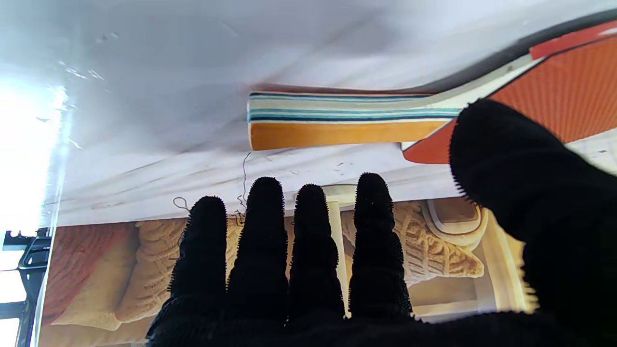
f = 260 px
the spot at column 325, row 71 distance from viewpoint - 10.5 cm
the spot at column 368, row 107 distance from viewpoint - 12.5 cm
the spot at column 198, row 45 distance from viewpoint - 8.7 cm
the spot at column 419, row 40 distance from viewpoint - 9.4 cm
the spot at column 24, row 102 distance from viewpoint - 10.6 cm
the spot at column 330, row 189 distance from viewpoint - 28.9 cm
